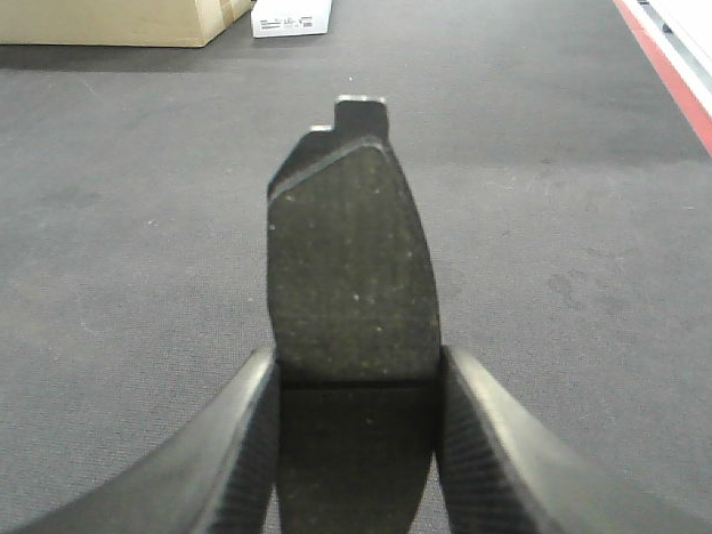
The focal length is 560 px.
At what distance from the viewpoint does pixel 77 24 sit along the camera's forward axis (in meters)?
1.026

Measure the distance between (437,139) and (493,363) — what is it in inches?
14.18

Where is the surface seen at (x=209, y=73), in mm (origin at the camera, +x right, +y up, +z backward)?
(-239, 317, -916)

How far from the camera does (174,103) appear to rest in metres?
0.835

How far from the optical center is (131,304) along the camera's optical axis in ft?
1.660

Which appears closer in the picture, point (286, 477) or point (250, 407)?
point (250, 407)

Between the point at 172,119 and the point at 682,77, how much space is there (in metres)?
0.723

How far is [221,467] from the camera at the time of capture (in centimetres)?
7.7

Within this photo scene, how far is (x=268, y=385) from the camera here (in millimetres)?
108

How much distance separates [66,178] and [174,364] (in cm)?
36.2

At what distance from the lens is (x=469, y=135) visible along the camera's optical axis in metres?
0.705

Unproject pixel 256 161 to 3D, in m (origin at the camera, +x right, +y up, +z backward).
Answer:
(-0.122, 0.130, -0.689)

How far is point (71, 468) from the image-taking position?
388 mm

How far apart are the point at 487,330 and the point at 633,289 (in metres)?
0.135

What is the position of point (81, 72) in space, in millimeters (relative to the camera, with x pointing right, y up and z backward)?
(-466, 331, -956)

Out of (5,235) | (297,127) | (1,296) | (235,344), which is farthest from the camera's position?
(297,127)

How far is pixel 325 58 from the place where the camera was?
93.8cm

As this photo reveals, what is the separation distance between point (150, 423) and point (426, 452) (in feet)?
1.093

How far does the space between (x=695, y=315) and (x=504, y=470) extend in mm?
450

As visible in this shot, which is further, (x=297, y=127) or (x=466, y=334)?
(x=297, y=127)

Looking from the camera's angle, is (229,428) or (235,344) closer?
(229,428)

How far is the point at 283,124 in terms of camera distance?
0.760 metres

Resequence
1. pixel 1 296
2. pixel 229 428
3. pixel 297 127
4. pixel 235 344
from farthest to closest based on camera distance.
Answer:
pixel 297 127 → pixel 1 296 → pixel 235 344 → pixel 229 428
